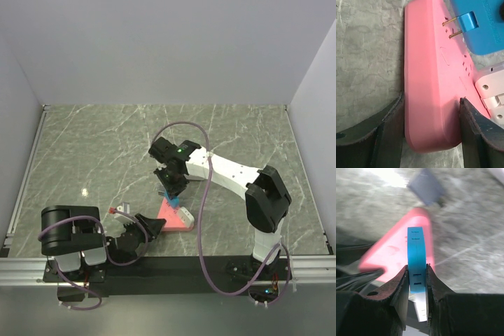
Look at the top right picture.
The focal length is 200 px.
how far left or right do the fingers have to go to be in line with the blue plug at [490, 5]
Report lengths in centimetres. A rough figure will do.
The TCP must translate sideways to align with the blue plug at [490, 5], by 4 centimetres to the right.
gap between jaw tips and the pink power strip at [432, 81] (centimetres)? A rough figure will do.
The pink power strip at [432, 81] lies roughly 2 centimetres from the fingertips.
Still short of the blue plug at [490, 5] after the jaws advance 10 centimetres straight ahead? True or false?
False.
